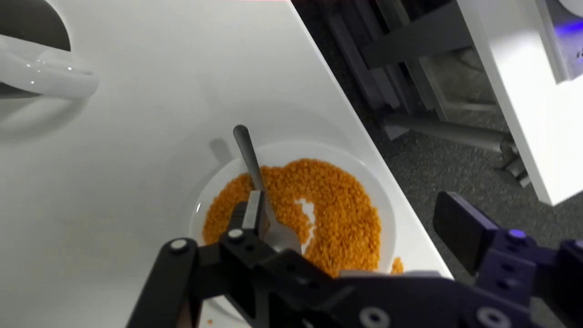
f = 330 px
The camera sees pixel (391, 220) at a depth of 30.4cm.
The actual distance between the white handle near (54, 77) and the metal spoon near (246, 146) is close to 13.5cm.
The distance from the camera to pixel (576, 33) minus the distance to the white handle near (54, 77) comes out to 24.8cm.
The distance between the lens and the metal spoon near (246, 146) is 27.3cm.
